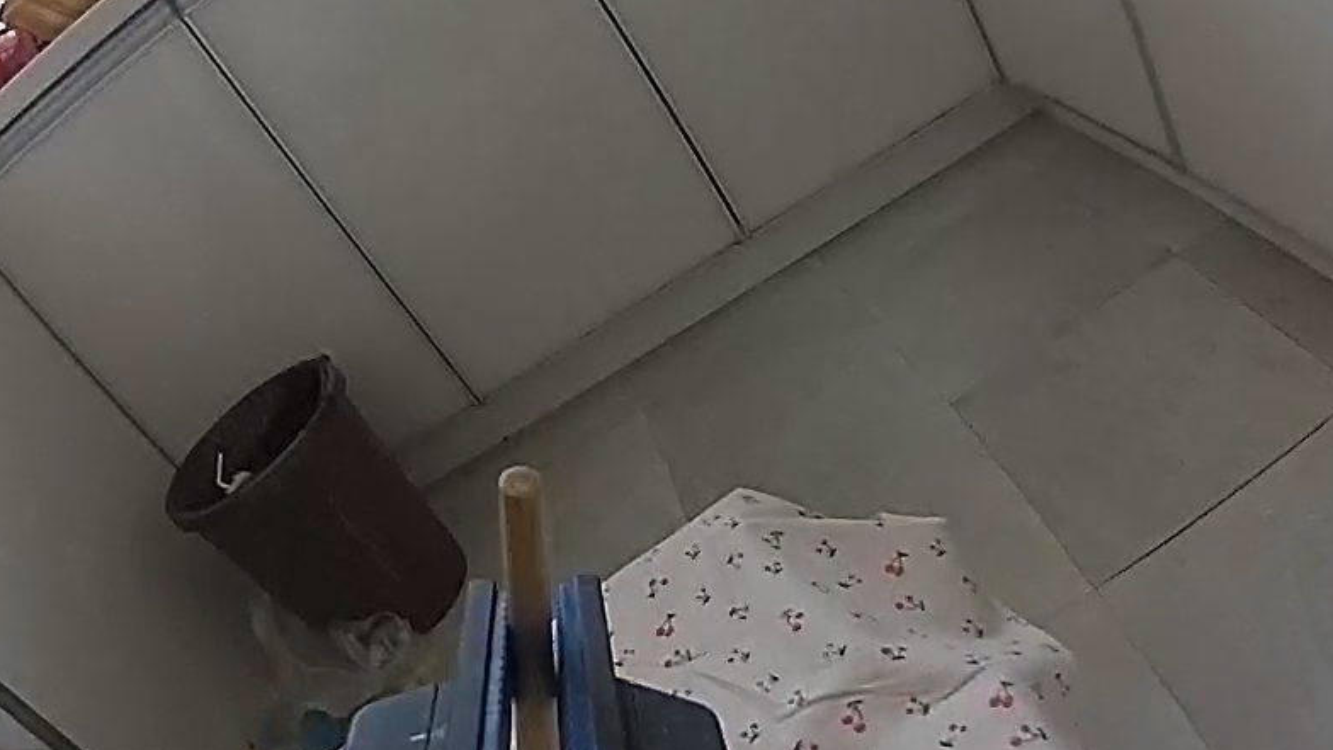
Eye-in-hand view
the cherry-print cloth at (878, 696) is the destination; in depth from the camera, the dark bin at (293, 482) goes closer
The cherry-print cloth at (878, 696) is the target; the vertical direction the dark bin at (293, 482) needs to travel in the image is down.
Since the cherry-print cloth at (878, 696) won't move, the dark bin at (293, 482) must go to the right in the image to meet it.
